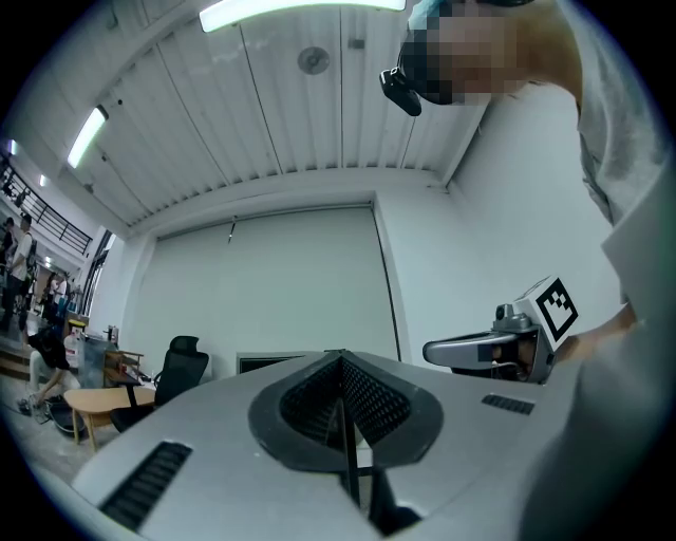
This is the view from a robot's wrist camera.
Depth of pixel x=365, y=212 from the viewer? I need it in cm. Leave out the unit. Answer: 176.3
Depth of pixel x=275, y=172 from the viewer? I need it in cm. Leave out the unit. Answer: 164.9
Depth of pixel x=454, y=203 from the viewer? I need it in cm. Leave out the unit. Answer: 161.1
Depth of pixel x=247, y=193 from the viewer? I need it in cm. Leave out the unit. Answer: 163.5
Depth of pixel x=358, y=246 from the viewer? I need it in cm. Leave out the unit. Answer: 159.4
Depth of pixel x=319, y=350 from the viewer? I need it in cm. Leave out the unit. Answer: 124.2
